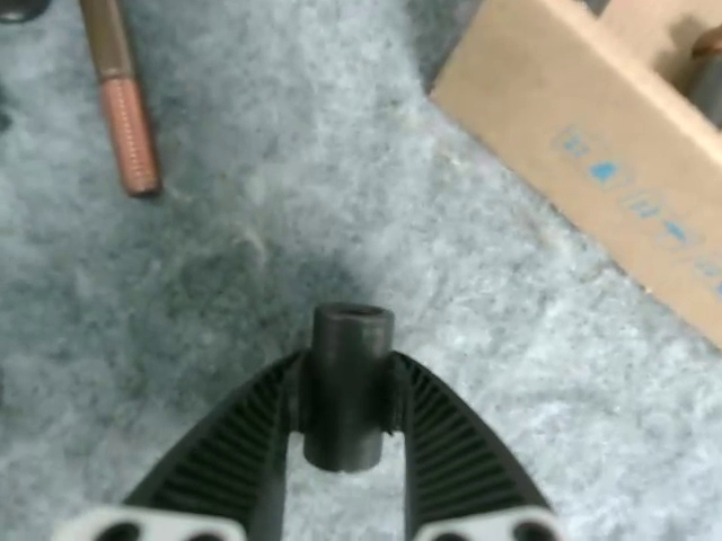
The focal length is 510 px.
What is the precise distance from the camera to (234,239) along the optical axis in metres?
0.128

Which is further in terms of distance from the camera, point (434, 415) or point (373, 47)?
point (373, 47)

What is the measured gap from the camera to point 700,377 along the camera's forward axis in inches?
5.77

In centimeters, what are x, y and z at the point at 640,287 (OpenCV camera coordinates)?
(7.7, 0.5, 14.8)

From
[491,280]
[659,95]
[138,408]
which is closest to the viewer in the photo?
[659,95]

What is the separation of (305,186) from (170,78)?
44 mm

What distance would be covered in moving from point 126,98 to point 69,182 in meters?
0.025

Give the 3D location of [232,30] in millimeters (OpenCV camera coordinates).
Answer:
(-38, -64, 136)

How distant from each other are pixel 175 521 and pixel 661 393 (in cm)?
13.1

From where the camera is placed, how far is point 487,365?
135 mm

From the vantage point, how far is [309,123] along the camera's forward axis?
13.6cm

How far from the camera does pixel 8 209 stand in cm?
12.0

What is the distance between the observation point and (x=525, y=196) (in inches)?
5.71

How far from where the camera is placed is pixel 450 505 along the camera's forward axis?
80 millimetres

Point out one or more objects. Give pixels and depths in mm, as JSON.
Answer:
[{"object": "gripped sleeve", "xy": [349, 383], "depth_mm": 107}]

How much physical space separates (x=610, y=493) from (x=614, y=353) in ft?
0.122

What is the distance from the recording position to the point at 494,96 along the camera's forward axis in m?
0.126

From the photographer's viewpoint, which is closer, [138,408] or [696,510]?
[138,408]
